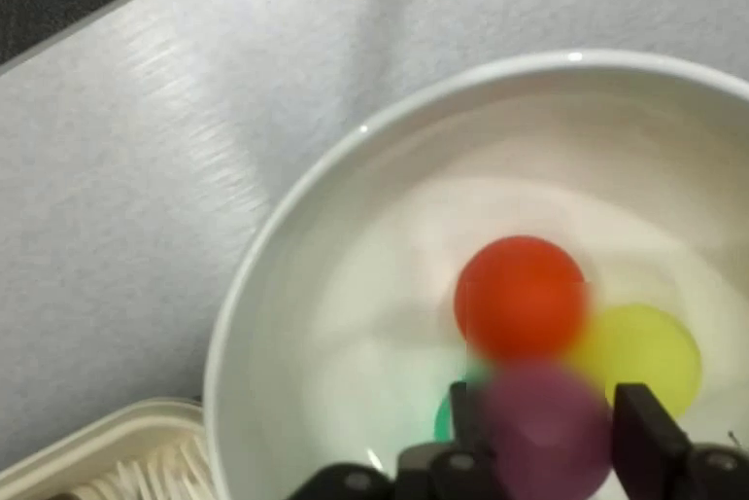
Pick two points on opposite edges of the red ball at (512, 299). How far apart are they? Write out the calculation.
Real span: about 4.2 cm
Edge pixels: (454, 299), (589, 299)
Span in the image = 589 - 454 = 135 px
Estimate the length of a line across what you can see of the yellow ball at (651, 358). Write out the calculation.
Real span: about 3.9 cm
Edge pixels: (578, 345), (701, 368)
Span in the image = sqrt((701 - 578)^2 + (368 - 345)^2) = 125 px
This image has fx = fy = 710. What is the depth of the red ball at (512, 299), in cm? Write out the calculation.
Distance from the camera = focal length * real span / span in the image = 710 * 4.2 / 135 = 22.1 cm
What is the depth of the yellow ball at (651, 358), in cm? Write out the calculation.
Distance from the camera = focal length * real span / span in the image = 710 * 3.9 / 125 = 22.2 cm
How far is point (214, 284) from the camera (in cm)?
24.3
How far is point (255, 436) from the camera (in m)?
0.200
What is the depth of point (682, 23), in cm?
21.8
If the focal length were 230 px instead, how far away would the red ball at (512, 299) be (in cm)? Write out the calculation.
Distance from the camera = focal length * real span / span in the image = 230 * 4.2 / 135 = 7.2 cm
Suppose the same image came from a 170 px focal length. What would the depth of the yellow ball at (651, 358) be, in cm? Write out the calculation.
Distance from the camera = focal length * real span / span in the image = 170 * 3.9 / 125 = 5.3 cm
